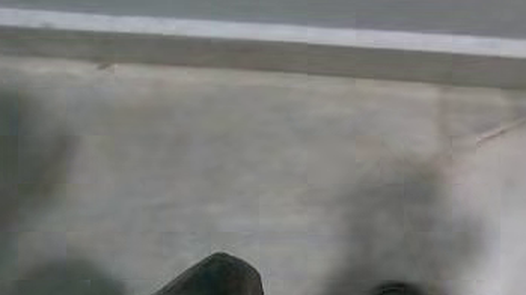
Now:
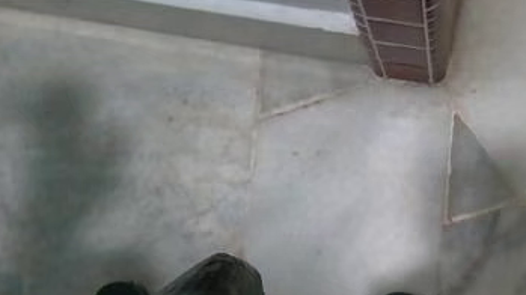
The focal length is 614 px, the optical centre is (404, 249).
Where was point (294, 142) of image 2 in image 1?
[482, 174]
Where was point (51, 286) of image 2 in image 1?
out of view
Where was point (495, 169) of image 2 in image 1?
out of view
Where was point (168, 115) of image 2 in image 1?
[347, 157]
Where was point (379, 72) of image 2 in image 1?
out of view
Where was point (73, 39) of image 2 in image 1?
[239, 89]
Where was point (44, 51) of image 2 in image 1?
[210, 104]
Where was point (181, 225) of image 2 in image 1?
[372, 269]
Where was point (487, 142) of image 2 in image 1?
out of view
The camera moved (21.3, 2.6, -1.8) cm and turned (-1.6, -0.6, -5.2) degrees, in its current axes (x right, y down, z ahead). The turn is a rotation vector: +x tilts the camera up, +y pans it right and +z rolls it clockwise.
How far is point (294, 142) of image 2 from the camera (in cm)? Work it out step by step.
Match in image 1: (482, 174)
Lens distortion: small
With the camera's turn undone = (482, 174) rotated by (1.6, 0.6, 5.2) degrees = (496, 164)
Shift in x = 496 - 294 = 202 px
Pixels from centre = 496 - 404 = 92 px
Depth = (focal length · move right - pixels from centre · move ahead) / shift = (614 · 21.3 - 92 · (-1.8)) / 202 = (13078.2 - (-165.6)) / 202 = 13243.8 / 202 = 65.6 cm
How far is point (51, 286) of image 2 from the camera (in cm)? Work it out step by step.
Match in image 1: out of view, so can't triangulate
Depth by eye ≈ 66.6 cm
